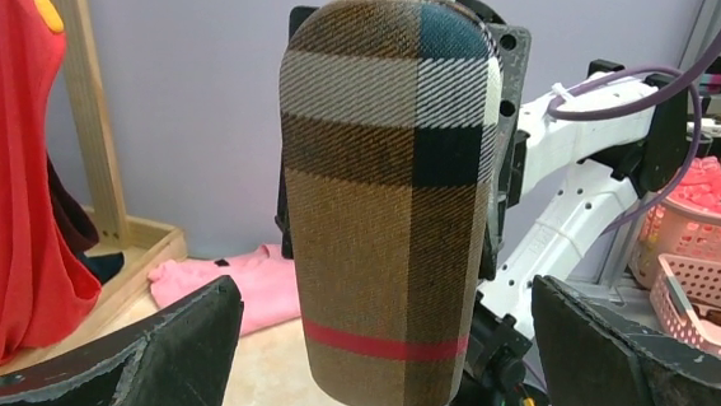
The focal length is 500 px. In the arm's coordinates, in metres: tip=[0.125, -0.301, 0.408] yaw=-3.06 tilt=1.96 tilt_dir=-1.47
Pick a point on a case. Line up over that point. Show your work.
Case: at (396, 199)
Going straight down, the gripper lands at: (386, 288)
Error right in the image: about 0.001 m
Error up in the image: about 0.001 m
Image right, in the arm's axes = (cos(yaw), sin(yaw)) = (cos(-3.06), sin(-3.06)) = (-0.997, -0.082)
Image up, in the arm's axes = (-sin(yaw), cos(yaw)) = (0.082, -0.997)
Move = error right * image right + error up * image up = 0.001 * (-0.997, -0.082) + 0.001 * (0.082, -0.997) = (-0.001, -0.001) m
Target = tip + move = (0.125, -0.301) + (-0.001, -0.001) = (0.124, -0.302) m
Length of the move = sqrt((-0.001)^2 + (-0.001)^2) = 0.001 m
Lined up before moving (within 0.02 m)? 0.001 < 0.02, so yes
